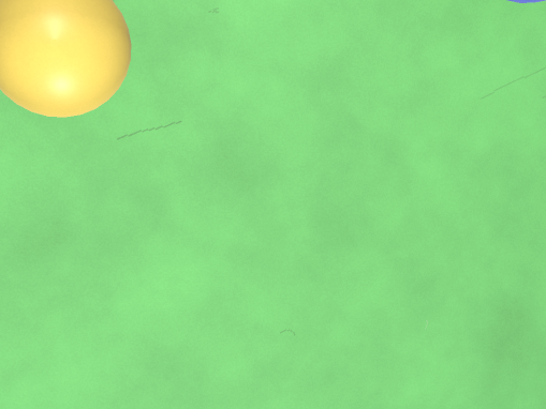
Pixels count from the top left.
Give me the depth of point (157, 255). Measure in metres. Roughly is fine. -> Estimated at 0.36m.
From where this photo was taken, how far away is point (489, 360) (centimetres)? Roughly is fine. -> That's 41cm.
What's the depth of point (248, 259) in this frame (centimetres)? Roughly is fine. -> 37cm, roughly.
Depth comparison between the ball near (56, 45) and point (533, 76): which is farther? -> That would be point (533, 76).
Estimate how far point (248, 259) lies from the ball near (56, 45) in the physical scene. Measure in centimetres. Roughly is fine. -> I get 14cm.
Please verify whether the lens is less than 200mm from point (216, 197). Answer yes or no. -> No.
